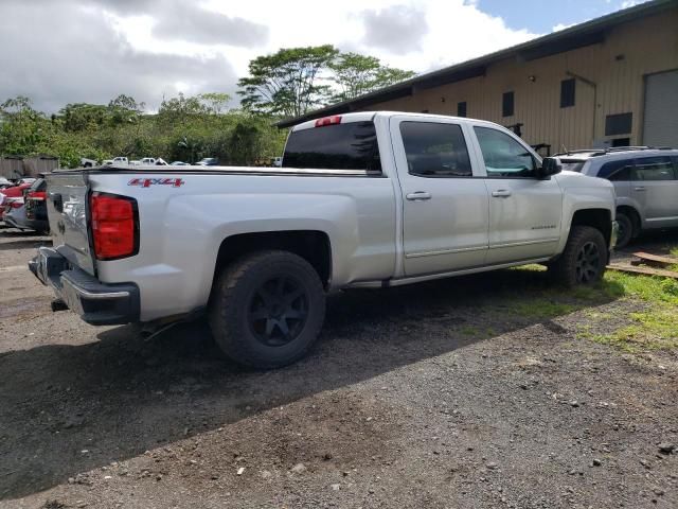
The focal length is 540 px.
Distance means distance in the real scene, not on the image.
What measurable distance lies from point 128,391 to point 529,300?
163 inches

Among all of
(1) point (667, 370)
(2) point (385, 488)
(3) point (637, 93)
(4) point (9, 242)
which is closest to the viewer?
(2) point (385, 488)

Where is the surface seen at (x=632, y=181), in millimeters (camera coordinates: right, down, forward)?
(5098, -1258, 9391)

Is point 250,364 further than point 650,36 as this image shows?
No

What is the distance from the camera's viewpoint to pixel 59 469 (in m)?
2.73

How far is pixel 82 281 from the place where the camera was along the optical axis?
344 centimetres

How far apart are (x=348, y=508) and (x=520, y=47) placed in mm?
16823

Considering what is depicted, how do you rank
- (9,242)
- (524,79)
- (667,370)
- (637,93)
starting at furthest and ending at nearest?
(524,79)
(637,93)
(9,242)
(667,370)

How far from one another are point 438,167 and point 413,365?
6.06ft

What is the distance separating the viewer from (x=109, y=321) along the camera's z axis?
325 centimetres

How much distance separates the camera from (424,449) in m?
2.88

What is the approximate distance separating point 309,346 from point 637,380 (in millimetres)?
2310

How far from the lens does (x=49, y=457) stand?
9.33 feet

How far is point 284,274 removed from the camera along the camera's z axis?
12.7 feet

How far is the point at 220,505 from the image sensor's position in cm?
244

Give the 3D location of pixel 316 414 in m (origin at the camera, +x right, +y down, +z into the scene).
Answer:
(-0.14, 0.96, 3.28)

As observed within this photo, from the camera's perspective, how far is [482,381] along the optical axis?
3.73 m

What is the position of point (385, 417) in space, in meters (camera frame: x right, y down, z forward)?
(0.27, 0.97, 3.23)

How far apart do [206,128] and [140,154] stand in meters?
6.14

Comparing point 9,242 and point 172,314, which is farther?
point 9,242

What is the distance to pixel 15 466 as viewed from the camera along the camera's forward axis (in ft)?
9.07

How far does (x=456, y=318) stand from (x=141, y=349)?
2861mm

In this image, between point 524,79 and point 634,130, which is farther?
point 524,79
